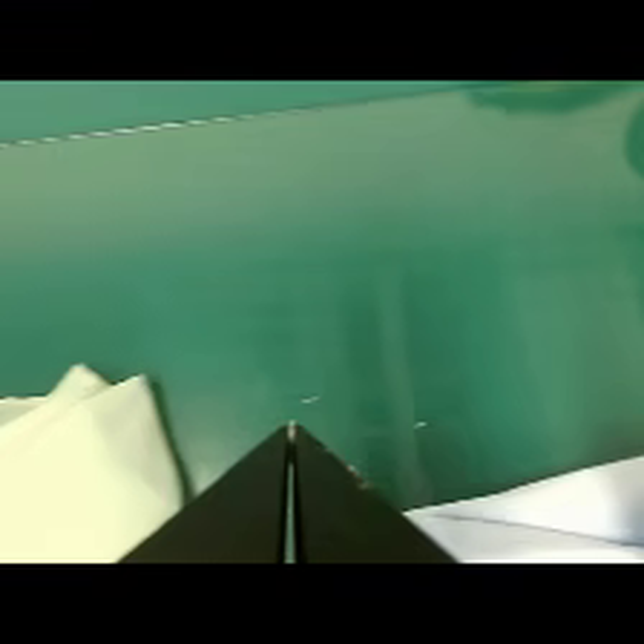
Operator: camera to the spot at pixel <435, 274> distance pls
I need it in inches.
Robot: 21.0 inches.
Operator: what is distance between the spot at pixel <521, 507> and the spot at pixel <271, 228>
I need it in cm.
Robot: 28.0 centimeters.
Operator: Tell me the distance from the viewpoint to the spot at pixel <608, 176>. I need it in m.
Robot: 0.570 meters.
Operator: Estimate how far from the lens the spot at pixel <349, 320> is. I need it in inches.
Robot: 20.6 inches.
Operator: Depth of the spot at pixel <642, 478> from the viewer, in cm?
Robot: 43.9 centimeters.
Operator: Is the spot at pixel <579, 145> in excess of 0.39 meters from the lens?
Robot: Yes.
